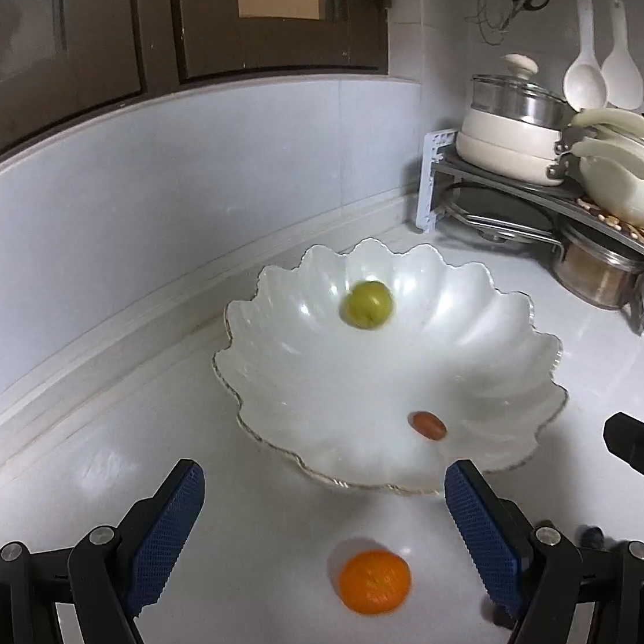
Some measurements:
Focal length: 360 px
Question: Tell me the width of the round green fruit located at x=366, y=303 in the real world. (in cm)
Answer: around 4.9 cm

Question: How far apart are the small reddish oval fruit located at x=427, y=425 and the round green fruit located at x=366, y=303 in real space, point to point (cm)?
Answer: around 13.6 cm

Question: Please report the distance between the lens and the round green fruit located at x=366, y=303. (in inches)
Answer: around 13.4 in

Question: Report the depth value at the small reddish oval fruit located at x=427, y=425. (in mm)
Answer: around 267 mm

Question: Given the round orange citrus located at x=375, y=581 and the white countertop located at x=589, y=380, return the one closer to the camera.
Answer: the round orange citrus

